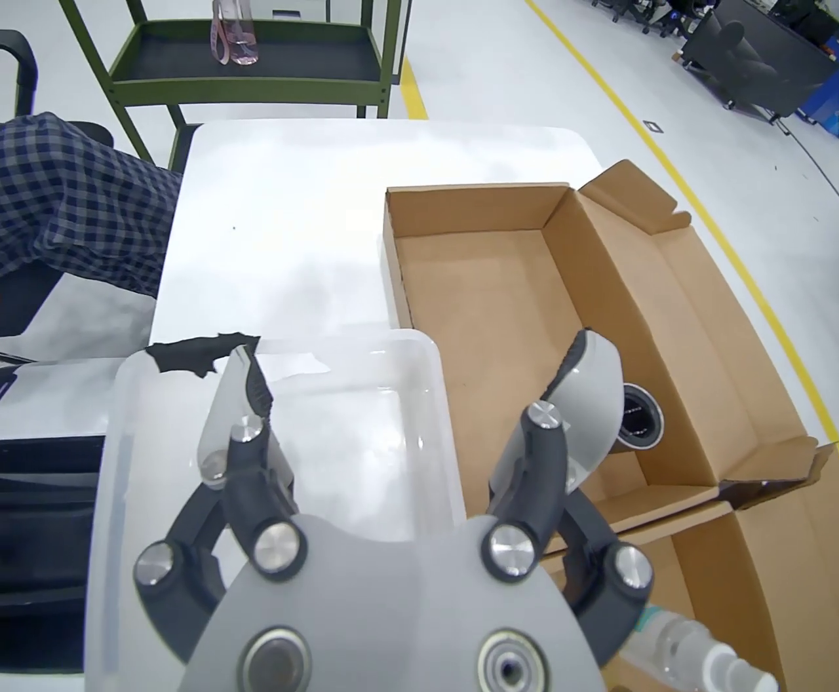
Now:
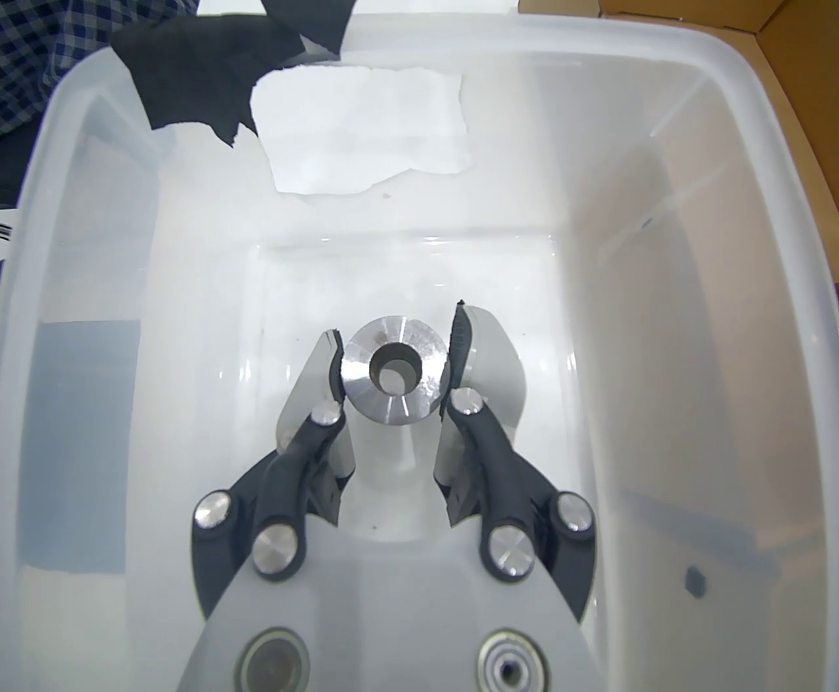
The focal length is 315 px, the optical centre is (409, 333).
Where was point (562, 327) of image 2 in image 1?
[401, 443]
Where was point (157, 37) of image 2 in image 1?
[170, 349]
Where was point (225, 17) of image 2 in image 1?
[203, 342]
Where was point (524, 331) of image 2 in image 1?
[378, 447]
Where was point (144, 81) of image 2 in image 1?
[161, 360]
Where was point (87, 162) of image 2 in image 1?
[132, 402]
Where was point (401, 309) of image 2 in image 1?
[303, 440]
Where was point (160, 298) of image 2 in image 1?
[145, 444]
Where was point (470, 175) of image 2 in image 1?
[333, 371]
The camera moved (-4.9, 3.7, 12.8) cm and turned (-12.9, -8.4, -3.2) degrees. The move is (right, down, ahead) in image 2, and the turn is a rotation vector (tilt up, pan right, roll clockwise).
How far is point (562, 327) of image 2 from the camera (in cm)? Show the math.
In image 1: (401, 443)
Lens distortion: small
Corrected for the turn = (401, 443) rotated by (12.9, 8.4, 3.2) degrees = (443, 369)
Disparity in x = 443 - 562 = -119 px
Pixels from centre = 443 - 409 = 34 px
Depth = (focal length * move right - pixels from centre * move ahead) / disparity = (315 * (-4.9) - 34 * 12.8) / (-119) = (-1543.5 - 435.2) / (-119) = -1978.7 / (-119) = 16.6 cm
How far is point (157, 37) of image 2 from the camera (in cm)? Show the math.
In image 1: (170, 349)
Lens distortion: too large to triangulate
Estimated depth ~ 7.4 cm
